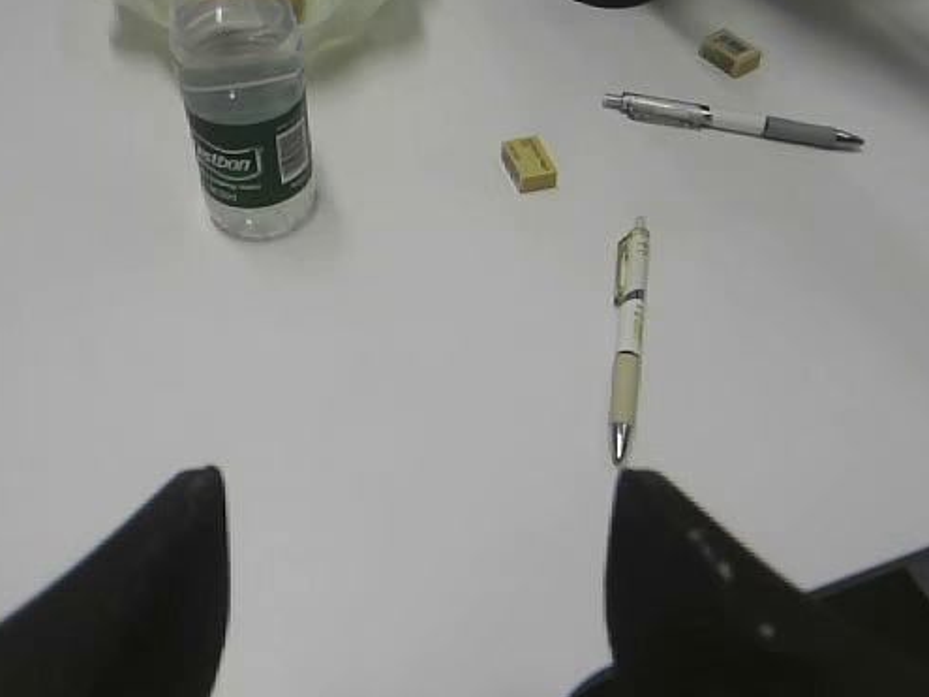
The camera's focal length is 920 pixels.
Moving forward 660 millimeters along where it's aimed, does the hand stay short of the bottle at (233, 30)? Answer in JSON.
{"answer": false}
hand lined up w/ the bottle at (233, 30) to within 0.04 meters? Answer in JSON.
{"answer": false}
